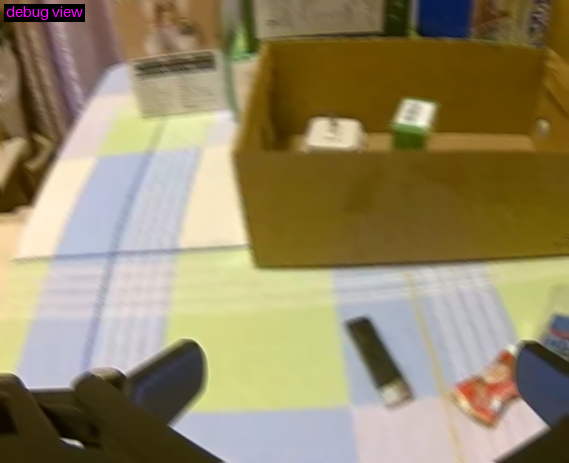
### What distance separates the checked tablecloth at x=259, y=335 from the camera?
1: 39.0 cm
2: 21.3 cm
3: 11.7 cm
1: 39.0 cm

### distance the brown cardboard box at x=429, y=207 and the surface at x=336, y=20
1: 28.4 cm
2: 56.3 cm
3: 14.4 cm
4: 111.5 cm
1: 28.4 cm

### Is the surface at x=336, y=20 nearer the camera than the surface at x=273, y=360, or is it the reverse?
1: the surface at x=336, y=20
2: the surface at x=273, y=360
2: the surface at x=273, y=360

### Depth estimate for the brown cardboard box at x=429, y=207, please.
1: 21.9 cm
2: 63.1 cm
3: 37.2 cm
3: 37.2 cm

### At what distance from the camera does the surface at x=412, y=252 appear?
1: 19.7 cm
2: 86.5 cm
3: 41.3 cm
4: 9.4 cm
3: 41.3 cm

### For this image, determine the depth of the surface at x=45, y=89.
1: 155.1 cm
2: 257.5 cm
1: 155.1 cm

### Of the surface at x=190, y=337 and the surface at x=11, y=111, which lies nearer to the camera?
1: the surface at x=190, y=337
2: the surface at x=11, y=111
1: the surface at x=190, y=337

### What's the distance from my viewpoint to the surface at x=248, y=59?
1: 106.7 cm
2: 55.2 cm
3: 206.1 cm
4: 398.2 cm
2: 55.2 cm

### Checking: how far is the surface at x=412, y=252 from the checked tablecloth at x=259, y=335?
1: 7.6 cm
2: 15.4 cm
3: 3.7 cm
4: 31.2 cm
2: 15.4 cm

